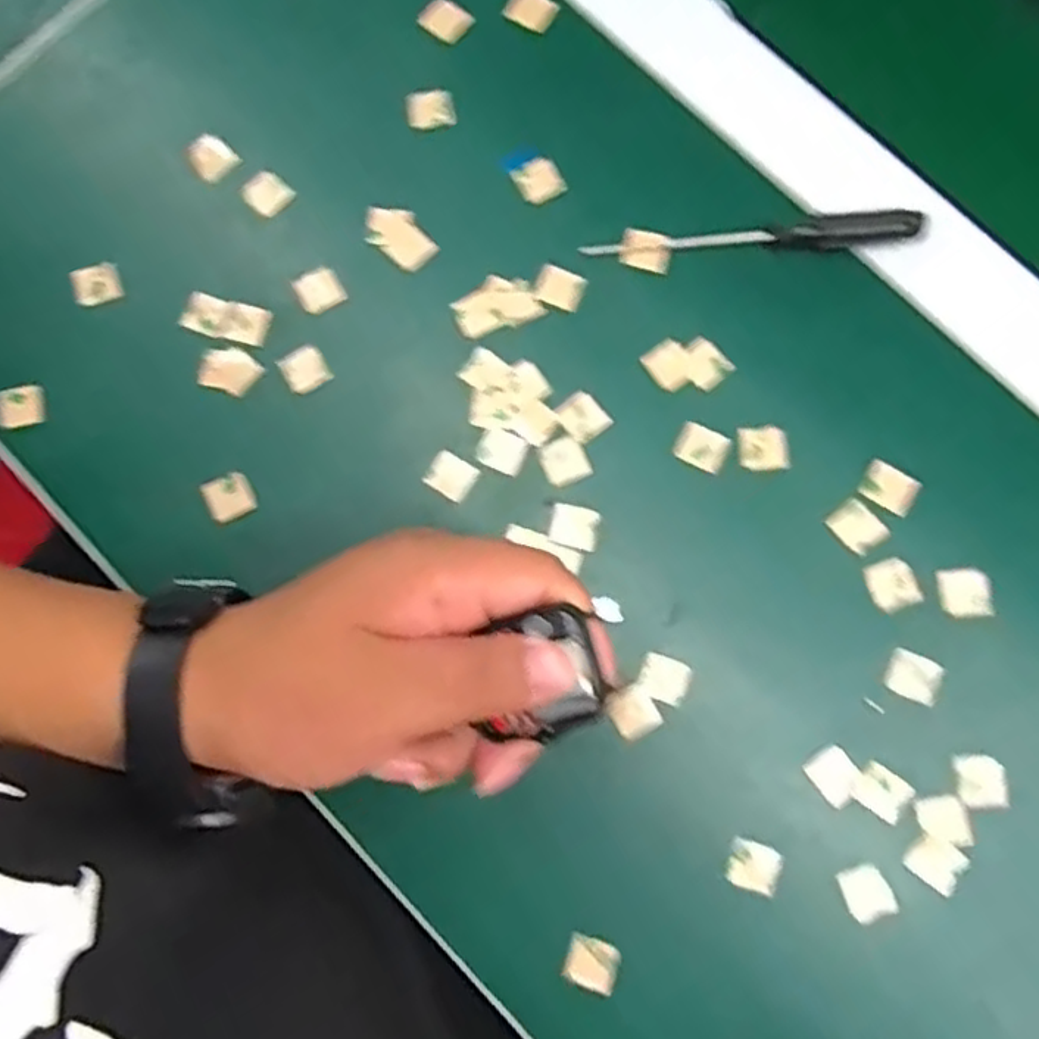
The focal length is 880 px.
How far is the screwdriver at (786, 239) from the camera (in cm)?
34.8
